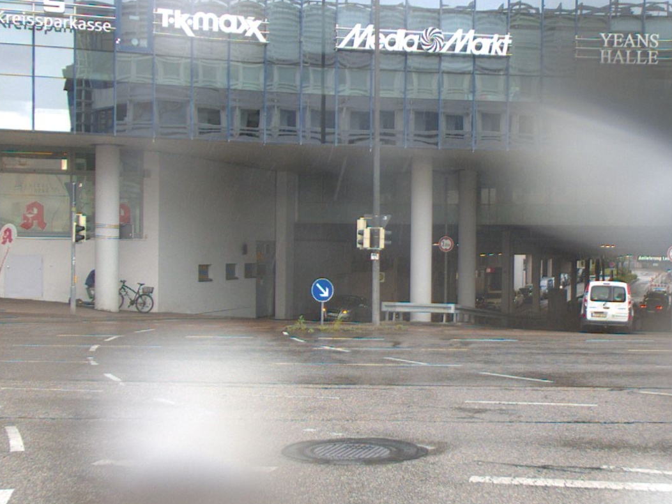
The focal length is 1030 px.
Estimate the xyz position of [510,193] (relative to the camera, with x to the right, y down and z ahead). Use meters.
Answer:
(7.89, -2.51, 46.07)

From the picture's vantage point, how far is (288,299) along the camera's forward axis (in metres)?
48.9

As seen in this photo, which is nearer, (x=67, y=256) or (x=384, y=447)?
(x=384, y=447)

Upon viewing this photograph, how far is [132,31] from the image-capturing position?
3668cm

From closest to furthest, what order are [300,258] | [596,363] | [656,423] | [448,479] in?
1. [448,479]
2. [656,423]
3. [596,363]
4. [300,258]

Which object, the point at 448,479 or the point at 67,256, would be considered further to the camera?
the point at 67,256

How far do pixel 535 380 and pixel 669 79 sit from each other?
24.9 metres

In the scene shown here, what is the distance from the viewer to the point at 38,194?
37.7 meters

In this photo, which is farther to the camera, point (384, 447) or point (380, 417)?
point (380, 417)

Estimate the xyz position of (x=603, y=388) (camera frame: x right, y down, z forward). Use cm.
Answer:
(331, 161, 1253)

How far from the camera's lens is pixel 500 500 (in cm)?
681

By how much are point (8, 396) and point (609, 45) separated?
27964 mm

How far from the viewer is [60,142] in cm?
3539

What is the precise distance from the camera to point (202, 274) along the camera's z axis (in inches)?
1667

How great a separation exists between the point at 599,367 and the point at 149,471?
8.93 meters

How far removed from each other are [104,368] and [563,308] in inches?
2414

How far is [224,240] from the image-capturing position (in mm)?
43866

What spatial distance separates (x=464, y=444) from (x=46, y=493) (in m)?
3.46

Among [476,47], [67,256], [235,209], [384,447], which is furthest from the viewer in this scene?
[235,209]

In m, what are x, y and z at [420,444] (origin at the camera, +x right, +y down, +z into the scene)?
(0.73, 1.58, 8.87)

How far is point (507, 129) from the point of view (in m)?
35.7

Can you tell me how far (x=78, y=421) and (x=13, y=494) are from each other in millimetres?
3272

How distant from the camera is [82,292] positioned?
3806cm
